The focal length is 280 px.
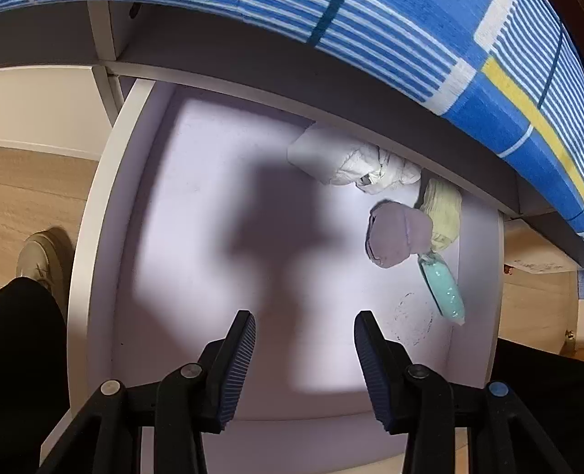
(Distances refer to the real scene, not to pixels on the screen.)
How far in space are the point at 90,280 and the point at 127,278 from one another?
0.07 meters

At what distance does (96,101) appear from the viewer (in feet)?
0.56

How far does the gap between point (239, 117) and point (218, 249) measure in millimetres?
142

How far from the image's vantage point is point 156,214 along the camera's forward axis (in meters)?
0.24

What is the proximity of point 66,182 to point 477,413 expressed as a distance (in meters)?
0.48

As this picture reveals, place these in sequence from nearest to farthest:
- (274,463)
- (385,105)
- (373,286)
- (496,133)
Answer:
(496,133) < (274,463) < (385,105) < (373,286)

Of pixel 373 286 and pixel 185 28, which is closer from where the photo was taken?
pixel 185 28

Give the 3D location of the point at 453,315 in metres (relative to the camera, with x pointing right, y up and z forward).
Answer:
(0.220, -0.107, 0.327)

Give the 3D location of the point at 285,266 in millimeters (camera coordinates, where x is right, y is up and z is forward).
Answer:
(-6, -29, 275)

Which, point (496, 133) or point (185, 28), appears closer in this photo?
point (496, 133)

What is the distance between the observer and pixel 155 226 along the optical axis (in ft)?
0.78

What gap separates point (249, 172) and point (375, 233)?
0.15m

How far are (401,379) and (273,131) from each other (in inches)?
10.80

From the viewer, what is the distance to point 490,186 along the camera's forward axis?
276 millimetres

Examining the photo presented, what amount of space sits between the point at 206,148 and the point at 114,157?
0.11 metres

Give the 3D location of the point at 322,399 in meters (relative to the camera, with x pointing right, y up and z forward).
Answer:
(0.031, -0.177, 0.268)

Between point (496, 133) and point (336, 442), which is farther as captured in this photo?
point (336, 442)

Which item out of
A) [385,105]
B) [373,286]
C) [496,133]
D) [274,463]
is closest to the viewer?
[496,133]

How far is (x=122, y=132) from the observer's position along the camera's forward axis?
169mm

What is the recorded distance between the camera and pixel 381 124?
22.0 cm

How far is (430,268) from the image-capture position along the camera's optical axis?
12.75 inches

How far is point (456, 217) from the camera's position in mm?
321

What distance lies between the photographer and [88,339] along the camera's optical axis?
0.482ft
